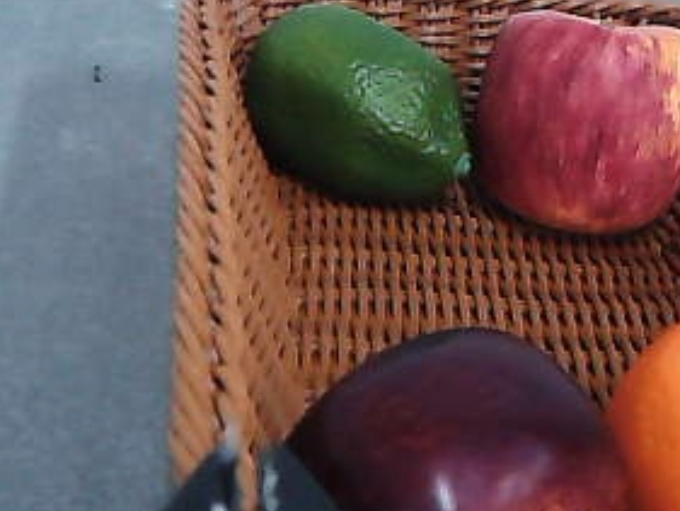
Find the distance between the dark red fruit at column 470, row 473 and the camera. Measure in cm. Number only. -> 20.3
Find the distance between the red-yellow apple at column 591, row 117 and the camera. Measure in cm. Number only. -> 33.8
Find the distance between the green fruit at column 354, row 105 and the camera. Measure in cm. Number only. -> 34.9
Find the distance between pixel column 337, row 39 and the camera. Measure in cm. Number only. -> 35.8
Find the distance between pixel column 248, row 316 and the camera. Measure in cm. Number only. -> 24.4
